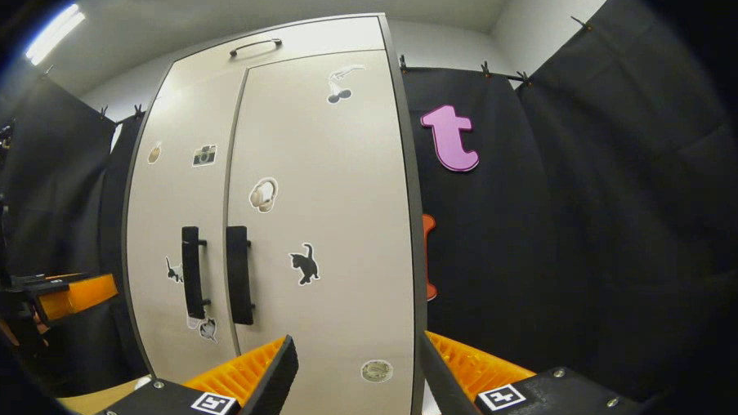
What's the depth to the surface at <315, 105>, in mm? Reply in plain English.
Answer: The surface at <315, 105> appears at a camera distance of 370 mm.
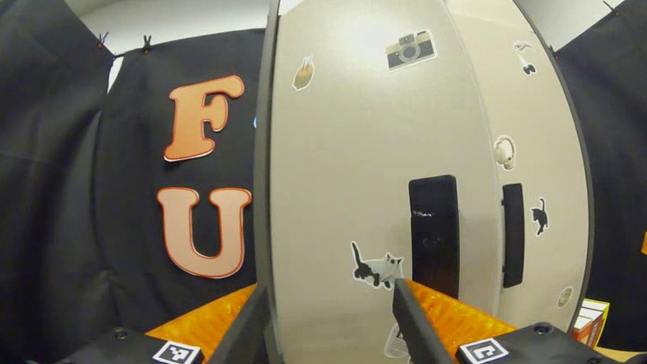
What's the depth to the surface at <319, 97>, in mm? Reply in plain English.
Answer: The surface at <319, 97> appears at a camera distance of 303 mm.
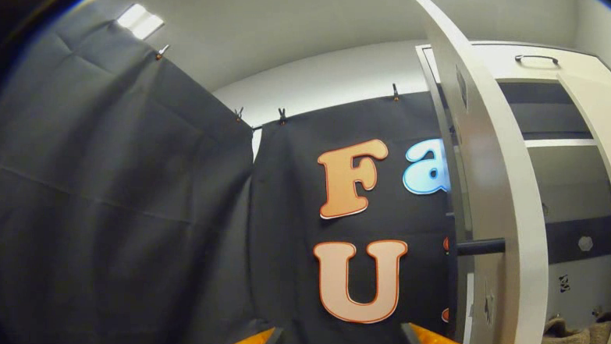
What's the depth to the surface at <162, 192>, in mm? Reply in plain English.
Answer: The surface at <162, 192> appears at a camera distance of 622 mm.
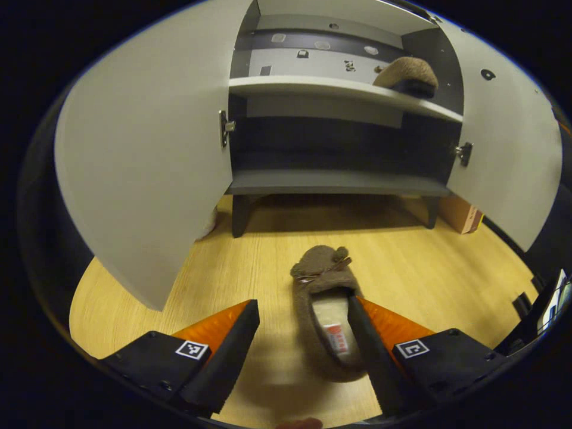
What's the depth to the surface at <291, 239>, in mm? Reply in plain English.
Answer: The surface at <291, 239> appears at a camera distance of 350 mm.
